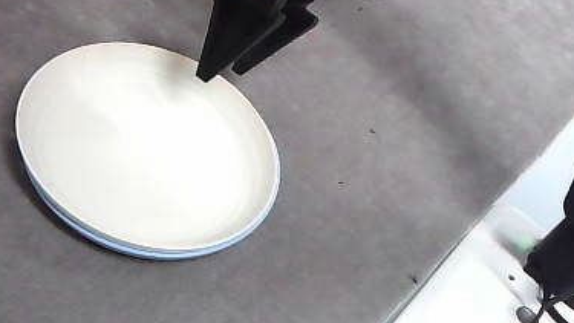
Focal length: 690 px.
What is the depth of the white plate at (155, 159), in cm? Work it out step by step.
Actual span ≈ 20.6 cm
Edges: (20, 98), (272, 205)
Span in the image = √((272 − 20)² + (205 − 98)²) = 274 px
Depth = focal length × actual span ÷ span in the image = 690 × 20.6 ÷ 274 = 51.9 cm
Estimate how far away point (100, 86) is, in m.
0.572
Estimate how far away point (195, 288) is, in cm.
50.7
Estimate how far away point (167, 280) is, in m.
0.502
